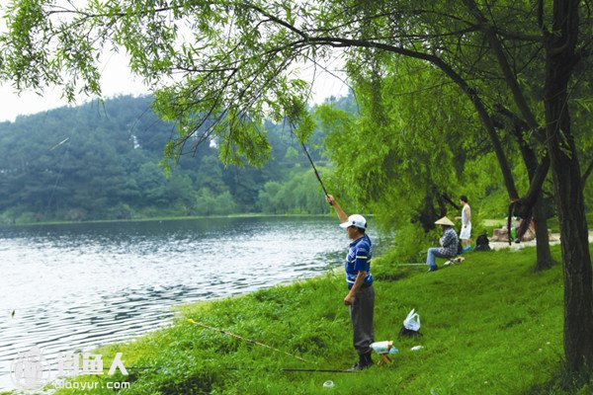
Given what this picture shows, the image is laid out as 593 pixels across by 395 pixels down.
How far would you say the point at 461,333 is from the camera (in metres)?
8.76

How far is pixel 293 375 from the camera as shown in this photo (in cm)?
830

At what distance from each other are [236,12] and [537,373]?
5.50 metres

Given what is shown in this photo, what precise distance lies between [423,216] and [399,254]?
6.38 feet

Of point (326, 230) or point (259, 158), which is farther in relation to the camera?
point (326, 230)

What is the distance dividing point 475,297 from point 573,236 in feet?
18.4

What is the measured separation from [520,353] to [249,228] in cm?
6797

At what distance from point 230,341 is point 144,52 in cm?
607

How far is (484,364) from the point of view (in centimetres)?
657

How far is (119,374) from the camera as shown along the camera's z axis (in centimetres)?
846

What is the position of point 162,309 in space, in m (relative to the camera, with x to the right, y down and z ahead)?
(-5.14, 4.30, 20.12)

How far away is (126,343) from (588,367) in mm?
12267

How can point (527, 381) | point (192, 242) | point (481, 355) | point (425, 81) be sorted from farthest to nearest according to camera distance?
point (192, 242) > point (425, 81) > point (481, 355) > point (527, 381)

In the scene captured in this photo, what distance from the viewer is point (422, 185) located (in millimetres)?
17594

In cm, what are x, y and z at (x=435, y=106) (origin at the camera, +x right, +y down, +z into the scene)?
(289, -190, 1092)

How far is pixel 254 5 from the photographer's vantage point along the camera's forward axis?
6562mm

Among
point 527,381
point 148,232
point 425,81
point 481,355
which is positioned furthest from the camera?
point 148,232

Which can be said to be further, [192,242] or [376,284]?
[192,242]

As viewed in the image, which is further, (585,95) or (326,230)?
(326,230)

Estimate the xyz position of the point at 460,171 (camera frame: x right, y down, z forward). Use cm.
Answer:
(486, -78, 1559)

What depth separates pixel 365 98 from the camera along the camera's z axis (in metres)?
10.2

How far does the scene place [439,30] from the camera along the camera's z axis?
23.9 ft

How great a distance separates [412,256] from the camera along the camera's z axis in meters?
20.6
